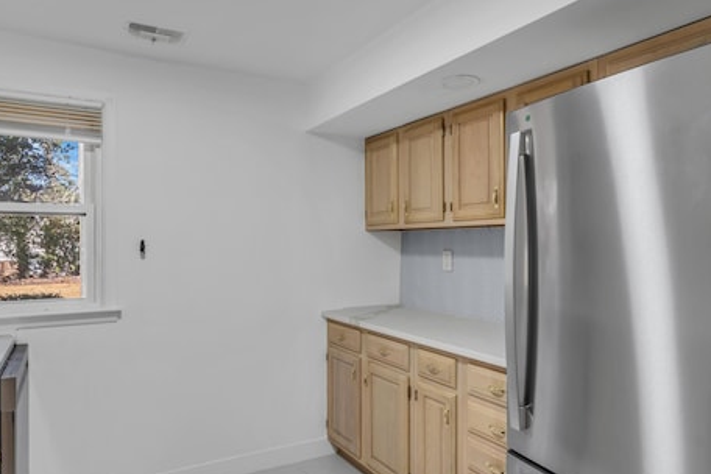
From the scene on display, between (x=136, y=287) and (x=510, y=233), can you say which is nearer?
(x=510, y=233)

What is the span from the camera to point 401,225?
9.53ft

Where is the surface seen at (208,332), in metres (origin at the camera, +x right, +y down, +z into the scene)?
(-0.85, 0.55, 2.68)

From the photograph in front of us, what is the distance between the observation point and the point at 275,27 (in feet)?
7.34

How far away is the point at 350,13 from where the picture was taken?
2121 millimetres

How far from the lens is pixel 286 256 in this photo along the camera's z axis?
295 cm

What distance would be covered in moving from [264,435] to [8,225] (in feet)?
6.01

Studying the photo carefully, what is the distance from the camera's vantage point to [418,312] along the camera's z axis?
3.09m

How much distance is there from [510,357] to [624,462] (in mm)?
390

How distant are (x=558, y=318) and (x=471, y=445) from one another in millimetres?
943

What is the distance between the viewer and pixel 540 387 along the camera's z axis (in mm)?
1429

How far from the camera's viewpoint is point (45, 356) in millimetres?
2232

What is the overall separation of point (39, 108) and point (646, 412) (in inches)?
106

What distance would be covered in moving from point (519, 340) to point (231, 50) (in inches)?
77.6

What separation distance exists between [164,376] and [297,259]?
40.3 inches

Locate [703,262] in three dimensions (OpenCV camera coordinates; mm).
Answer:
(720, 55, 1093)

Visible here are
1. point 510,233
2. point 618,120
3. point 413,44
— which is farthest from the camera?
point 413,44

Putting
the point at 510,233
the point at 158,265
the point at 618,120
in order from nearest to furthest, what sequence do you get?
the point at 618,120 → the point at 510,233 → the point at 158,265

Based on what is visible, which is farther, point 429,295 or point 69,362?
point 429,295

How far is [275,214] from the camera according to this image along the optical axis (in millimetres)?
2917

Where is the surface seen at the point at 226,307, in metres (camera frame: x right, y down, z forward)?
(-0.75, 0.41, 2.74)

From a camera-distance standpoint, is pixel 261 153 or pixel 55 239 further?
pixel 261 153

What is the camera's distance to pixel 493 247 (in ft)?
8.84
